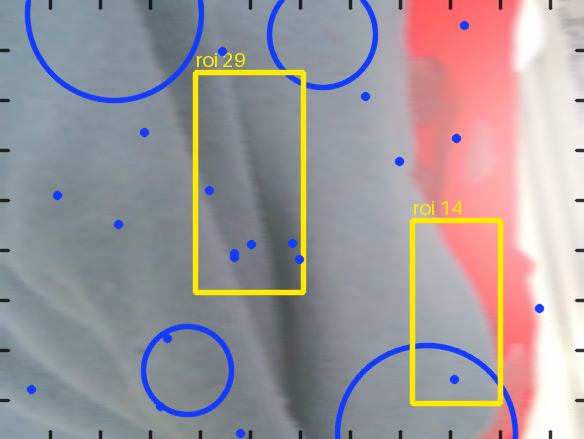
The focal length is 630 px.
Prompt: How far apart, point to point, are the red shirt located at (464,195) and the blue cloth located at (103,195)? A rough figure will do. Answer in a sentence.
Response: The real-world distance between the red shirt located at (464,195) and the blue cloth located at (103,195) is approximately 11 centimeters.

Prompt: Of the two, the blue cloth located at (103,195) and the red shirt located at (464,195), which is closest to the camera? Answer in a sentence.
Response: Comparing the blue cloth located at (103,195) and the red shirt located at (464,195), the smaller distance from the camera belongs to the blue cloth.

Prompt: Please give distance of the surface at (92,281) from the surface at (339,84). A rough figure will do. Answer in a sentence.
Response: distance from the surface at (92,281) to the surface at (339,84) is roughly 3 centimeters

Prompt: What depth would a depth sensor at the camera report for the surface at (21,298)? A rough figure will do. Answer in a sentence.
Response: The camera's distance to the surface at (21,298) comes out to 7 centimeters.

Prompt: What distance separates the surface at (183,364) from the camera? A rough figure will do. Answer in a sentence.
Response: The distance from the camera to the surface at (183,364) is 6 centimeters.

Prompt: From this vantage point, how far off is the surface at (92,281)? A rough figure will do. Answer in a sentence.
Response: In this image, the depth of the surface at (92,281) is roughly 6 centimeters.

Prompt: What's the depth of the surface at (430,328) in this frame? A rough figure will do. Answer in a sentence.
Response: The photo places the surface at (430,328) at a depth of 7 centimeters.

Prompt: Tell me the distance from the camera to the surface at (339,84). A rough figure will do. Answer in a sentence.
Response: The range from the camera to the surface at (339,84) is 7 centimeters.

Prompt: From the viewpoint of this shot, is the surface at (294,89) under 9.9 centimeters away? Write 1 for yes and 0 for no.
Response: 1

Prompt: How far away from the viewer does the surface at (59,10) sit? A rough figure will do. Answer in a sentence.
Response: The camera's distance to the surface at (59,10) comes out to 6 centimeters.

